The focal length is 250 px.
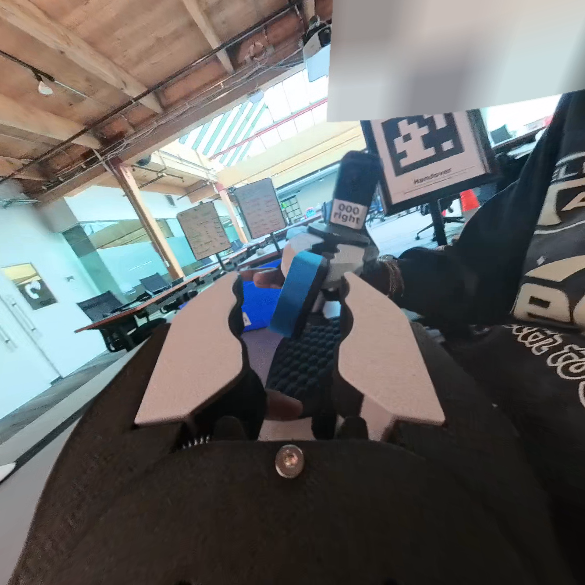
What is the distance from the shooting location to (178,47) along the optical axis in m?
3.15

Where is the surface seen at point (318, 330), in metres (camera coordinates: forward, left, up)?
(0.363, -0.039, -0.056)

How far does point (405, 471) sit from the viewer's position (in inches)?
1.88

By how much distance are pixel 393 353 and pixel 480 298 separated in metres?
0.33

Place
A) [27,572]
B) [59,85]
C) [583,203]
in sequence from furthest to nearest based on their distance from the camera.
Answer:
[59,85] > [583,203] > [27,572]

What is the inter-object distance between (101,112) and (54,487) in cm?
534.3

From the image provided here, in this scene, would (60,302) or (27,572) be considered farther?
(60,302)

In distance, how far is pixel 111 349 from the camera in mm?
2741

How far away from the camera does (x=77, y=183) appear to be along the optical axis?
14.385 ft

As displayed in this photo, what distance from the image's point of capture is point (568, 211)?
8.54 inches

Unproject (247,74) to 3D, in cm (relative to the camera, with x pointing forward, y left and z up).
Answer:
(351.6, 64.8, 311.8)

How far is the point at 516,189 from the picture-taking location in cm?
29.6

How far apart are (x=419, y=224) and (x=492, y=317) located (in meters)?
4.38

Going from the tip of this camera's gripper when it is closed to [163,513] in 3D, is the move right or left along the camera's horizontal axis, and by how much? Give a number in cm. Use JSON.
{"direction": "left", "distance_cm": 2.2}

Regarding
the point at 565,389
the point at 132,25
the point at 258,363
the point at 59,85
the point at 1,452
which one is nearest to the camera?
the point at 565,389

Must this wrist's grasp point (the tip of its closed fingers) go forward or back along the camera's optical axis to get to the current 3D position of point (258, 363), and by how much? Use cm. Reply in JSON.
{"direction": "forward", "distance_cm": 24.2}

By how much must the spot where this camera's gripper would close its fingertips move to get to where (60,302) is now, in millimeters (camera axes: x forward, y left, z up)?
(4319, 4213, -184)

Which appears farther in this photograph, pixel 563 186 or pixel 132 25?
pixel 132 25

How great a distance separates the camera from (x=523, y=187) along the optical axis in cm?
28.1

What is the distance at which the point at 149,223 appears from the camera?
4.50 meters

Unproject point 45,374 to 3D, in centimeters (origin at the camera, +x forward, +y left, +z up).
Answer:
(389.4, 391.7, -129.3)

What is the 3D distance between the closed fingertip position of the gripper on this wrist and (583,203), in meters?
0.26

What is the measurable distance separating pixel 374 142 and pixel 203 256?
128.1cm

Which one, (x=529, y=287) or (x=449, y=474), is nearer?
(x=449, y=474)

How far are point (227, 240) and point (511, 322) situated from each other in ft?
5.12

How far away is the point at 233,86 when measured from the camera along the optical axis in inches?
142.35

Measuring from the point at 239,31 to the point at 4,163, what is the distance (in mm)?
4034
